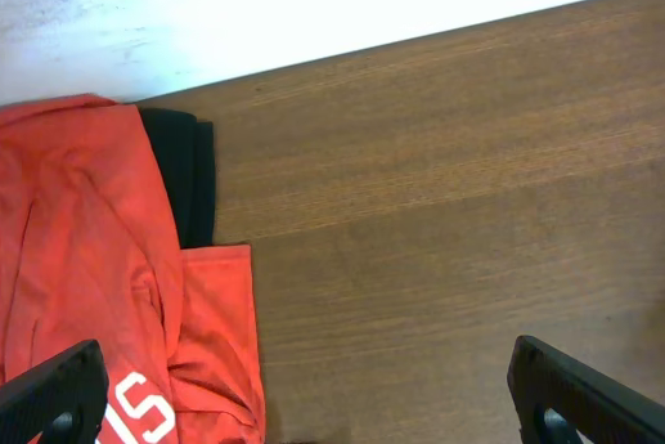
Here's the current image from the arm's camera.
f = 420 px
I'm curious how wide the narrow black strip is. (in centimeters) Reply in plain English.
The width across the narrow black strip works out to 4.6 cm.
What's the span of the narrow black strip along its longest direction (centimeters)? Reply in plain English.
The estimate for the length of the narrow black strip is 11.8 cm.
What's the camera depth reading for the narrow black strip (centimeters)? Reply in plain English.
The narrow black strip is at a depth of 35.8 cm.
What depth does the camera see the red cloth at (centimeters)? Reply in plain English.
The red cloth is at a depth of 33.5 cm.
